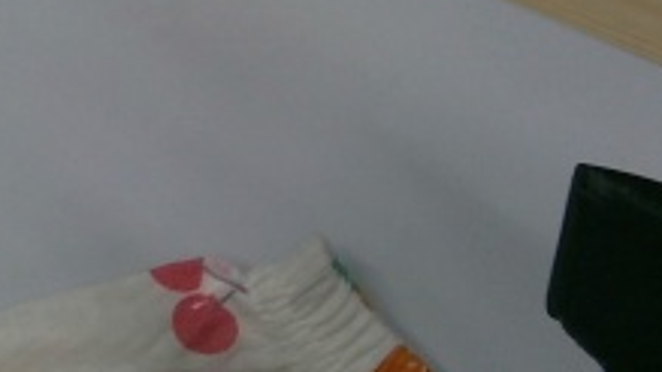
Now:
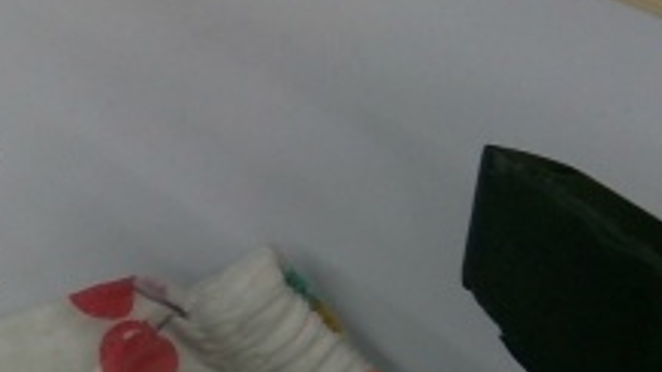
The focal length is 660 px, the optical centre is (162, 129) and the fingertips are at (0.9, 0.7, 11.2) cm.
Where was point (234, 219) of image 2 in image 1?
[265, 223]
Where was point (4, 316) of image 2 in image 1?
[94, 283]
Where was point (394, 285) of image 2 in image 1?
[422, 279]
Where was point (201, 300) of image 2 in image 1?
[260, 278]
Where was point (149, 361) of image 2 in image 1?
[213, 328]
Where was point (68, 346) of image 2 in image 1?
[146, 313]
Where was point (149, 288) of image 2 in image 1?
[216, 268]
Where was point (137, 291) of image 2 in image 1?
[206, 270]
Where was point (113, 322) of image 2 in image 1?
[184, 294]
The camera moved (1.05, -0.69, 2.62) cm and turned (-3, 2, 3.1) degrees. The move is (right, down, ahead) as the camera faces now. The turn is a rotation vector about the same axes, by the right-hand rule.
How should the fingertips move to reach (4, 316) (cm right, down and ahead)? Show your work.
In image 1: (94, 283)
Lens distortion: small
With the camera's turn undone = (94, 283) rotated by (3, -2, -3.1) degrees = (79, 252)
Shift in x = 79 − 4 = 75 px
Pixels from centre = 79 − 162 = -83 px
Depth = (focal length × move right − pixels from centre × move ahead) / shift = (660 × 1.05 − (-83) × 2.62) / 75 = (693 − (-217.46)) / 75 = 910.46 / 75 = 12.1 cm
Right of the camera = (x − centre x) × depth / focal length = (4 − 162) × 12.1 / 660 = -2.9 cm
Down from the camera = (y − centre y) × depth / focal length = (316 − 129) × 12.1 / 660 = 3.4 cm
Offset = (right, down, depth) − fingertips = (-2.9, 3.4, 12.1) − (0.9, 0.7, 11.2) = (-3.8, 2.7, 0.9) cm
Between the fingers? no
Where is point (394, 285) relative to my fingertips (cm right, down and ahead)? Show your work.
In image 1: (422, 279)
Lens distortion: small
With the camera's turn undone = (422, 279) rotated by (3, -2, -3.1) degrees = (400, 228)
Shift in y = 228 − 285 = -57 px
Pixels from centre = 228 − 129 = 99 px
Depth = (focal length × move down − pixels from centre × move ahead) / shift = (660 × (-0.69) − 99 × 2.62) / (-57) = (-455.4 − 259.38) / (-57) = -714.78 / (-57) = 12.5 cm
Right of the camera = (x − centre x) × depth / focal length = (394 − 162) × 12.5 / 660 = 4.4 cm
Down from the camera = (y − centre y) × depth / focal length = (285 − 129) × 12.5 / 660 = 3.0 cm
Offset = (right, down, depth) − fingertips = (4.4, 3.0, 12.5) − (0.9, 0.7, 11.2) = (3.5, 2.3, 1.3) cm
Between the fingers? no
